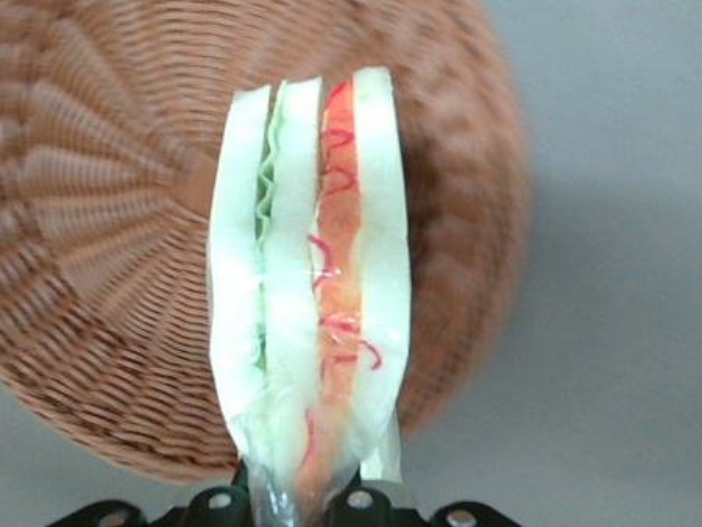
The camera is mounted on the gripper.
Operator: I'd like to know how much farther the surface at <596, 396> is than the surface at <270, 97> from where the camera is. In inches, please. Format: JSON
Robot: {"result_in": 5.3}
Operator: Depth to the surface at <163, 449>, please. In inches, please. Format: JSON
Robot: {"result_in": 12.4}
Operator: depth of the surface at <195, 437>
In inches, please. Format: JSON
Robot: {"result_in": 12.6}
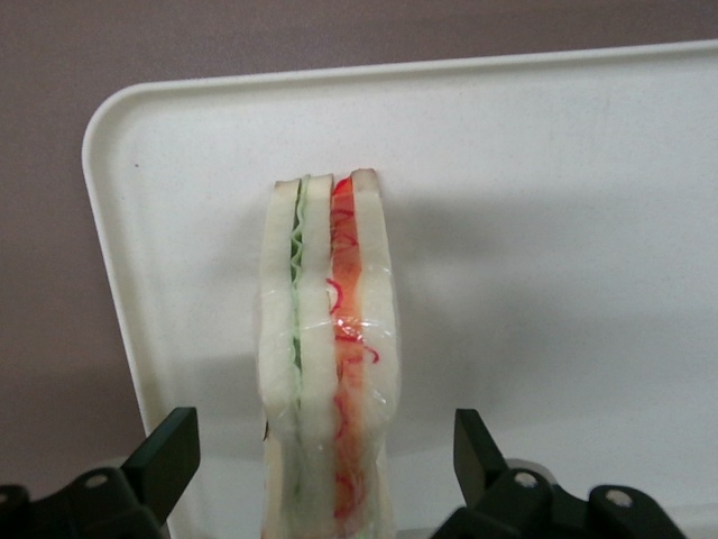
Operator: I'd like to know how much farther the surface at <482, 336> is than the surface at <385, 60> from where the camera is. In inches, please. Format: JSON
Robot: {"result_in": 1.3}
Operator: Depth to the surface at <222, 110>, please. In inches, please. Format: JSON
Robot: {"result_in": 7.5}
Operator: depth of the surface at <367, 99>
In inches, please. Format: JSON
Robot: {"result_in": 7.5}
